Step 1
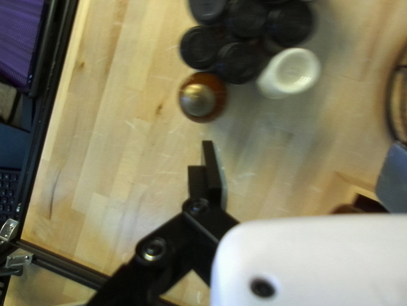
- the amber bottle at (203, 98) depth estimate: 11 in
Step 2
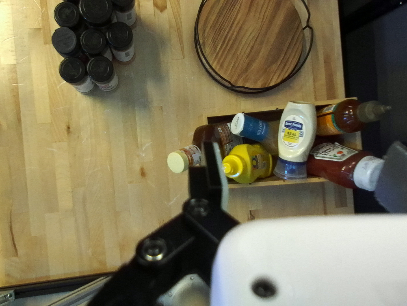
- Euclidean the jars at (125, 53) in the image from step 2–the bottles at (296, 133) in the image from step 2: 13 in
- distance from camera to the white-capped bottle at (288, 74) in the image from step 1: 11 in
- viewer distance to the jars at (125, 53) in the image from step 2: 21 in
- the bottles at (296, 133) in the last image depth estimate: 20 in
